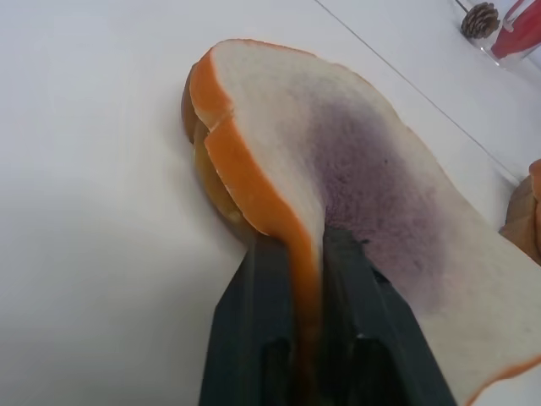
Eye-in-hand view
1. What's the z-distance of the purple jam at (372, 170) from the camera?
It's 12.0 cm away.
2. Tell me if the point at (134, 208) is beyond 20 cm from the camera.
no
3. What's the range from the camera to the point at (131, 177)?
It's 11.0 cm away.
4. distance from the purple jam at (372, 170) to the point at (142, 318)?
Just about 8.9 cm.
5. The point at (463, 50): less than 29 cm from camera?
no
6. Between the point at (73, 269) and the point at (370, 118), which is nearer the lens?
It's the point at (73, 269).
